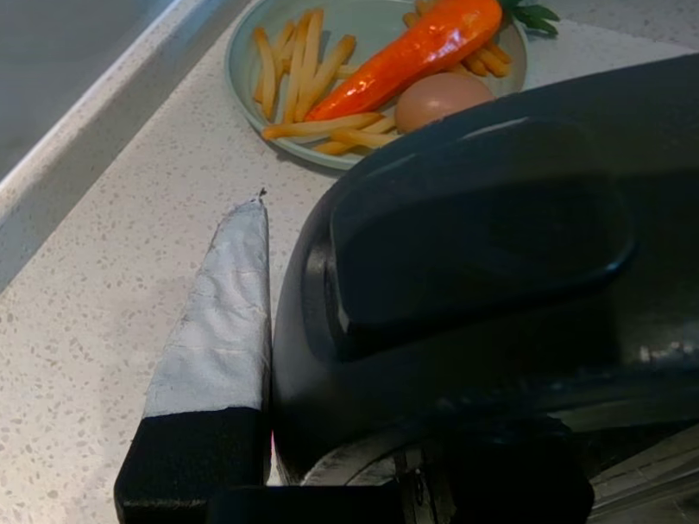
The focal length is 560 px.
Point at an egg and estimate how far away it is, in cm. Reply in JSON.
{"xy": [438, 97], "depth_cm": 33.4}
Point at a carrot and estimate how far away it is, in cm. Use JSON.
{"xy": [415, 50], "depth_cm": 35.7}
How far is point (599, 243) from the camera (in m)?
0.068
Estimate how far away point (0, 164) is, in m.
0.316
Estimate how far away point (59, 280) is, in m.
0.335
